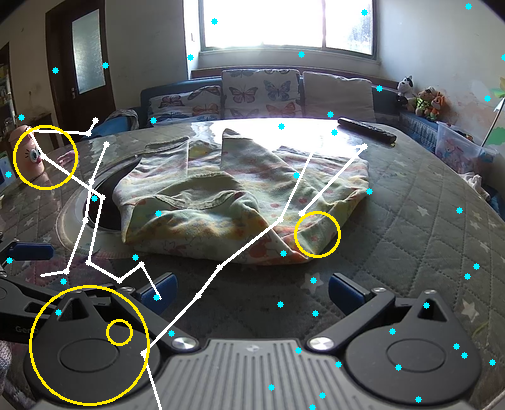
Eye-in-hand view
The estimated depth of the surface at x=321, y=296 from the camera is 0.17 metres.
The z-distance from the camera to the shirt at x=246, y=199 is 0.21 metres.
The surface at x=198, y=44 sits 1.98 metres from the camera.
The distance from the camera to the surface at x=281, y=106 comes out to 1.65 metres.
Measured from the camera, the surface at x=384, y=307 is 0.07 metres away.
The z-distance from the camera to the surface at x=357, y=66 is 2.13 metres.
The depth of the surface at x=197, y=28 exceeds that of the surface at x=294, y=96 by 0.25 metres.
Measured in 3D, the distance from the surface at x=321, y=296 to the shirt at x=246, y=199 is 0.11 metres.
